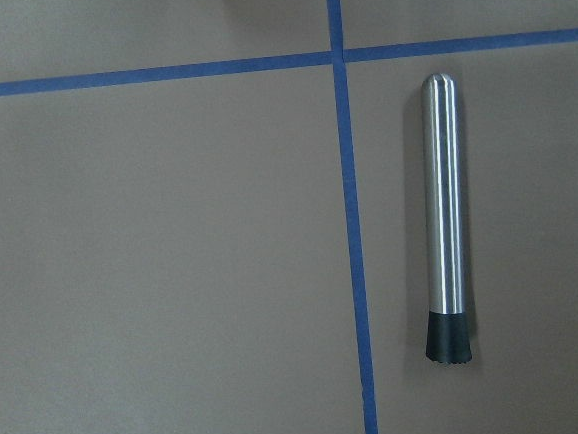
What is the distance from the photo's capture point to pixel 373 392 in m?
0.364

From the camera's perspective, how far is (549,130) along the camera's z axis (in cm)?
35.2

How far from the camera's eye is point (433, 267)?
344 millimetres

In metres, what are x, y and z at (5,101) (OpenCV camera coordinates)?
(-0.216, -0.088, 0.351)

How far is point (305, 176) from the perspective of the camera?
35.4cm

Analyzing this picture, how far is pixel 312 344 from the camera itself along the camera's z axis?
1.188 feet

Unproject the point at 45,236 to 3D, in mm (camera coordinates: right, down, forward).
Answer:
(-187, 15, 357)

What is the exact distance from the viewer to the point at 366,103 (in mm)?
351

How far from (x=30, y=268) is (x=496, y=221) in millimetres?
360

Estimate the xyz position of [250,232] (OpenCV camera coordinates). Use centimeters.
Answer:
(-3.0, 1.2, 35.7)

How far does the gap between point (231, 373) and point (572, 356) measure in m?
0.265

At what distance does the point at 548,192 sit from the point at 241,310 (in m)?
0.251

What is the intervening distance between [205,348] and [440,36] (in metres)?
0.298

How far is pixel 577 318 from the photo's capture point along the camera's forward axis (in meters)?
0.361

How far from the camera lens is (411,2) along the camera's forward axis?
34.6 cm

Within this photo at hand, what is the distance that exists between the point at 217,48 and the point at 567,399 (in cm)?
38.3

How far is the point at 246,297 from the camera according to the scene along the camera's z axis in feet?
1.181

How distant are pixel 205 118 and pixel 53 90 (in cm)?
11.7
